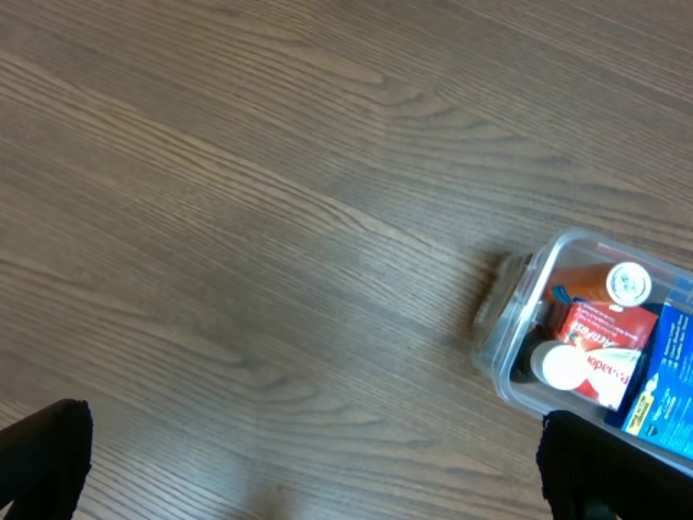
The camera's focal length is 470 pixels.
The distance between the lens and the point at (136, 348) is 40.4 cm.
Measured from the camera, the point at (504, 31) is 44.3 cm away.
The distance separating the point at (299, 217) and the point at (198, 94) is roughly 14.5 cm.
